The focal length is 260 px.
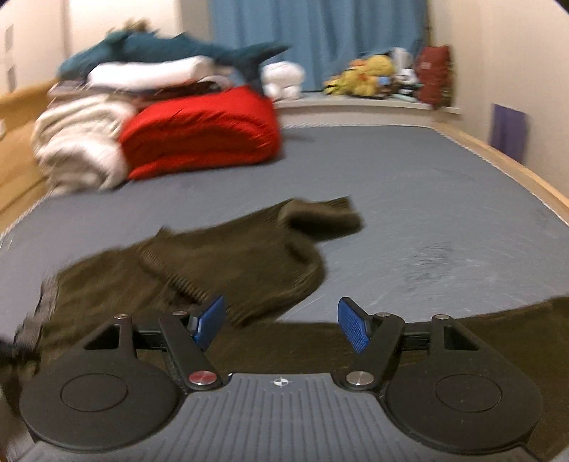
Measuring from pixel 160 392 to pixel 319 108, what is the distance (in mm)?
1403

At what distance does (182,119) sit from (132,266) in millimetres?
525

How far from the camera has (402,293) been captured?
1.159 feet

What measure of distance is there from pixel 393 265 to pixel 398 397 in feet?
1.27

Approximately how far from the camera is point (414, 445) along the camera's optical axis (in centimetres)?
3.4

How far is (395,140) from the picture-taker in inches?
40.10

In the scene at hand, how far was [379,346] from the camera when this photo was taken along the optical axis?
0.07 m

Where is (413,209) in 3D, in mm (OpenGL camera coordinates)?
(287, 69, -540)

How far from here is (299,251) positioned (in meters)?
0.38

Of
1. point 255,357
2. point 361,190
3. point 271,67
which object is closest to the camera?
point 255,357

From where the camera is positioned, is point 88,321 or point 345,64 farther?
point 345,64

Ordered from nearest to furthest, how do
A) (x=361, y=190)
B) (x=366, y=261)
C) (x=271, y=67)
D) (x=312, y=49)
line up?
(x=366, y=261)
(x=361, y=190)
(x=271, y=67)
(x=312, y=49)

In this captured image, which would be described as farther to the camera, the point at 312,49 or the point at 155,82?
the point at 312,49

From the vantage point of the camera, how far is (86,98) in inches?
29.84

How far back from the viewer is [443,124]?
1153 millimetres

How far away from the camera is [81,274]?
415 millimetres

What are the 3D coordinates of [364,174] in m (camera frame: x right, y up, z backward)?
(0.230, 0.189, -0.722)

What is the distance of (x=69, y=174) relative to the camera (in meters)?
0.86

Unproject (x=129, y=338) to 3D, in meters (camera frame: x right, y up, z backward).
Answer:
(-0.049, -0.031, -0.071)

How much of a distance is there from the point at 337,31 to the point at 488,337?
2022 millimetres

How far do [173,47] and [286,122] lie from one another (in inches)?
27.14

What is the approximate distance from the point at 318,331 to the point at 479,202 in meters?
0.56

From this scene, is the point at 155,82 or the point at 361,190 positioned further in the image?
the point at 155,82
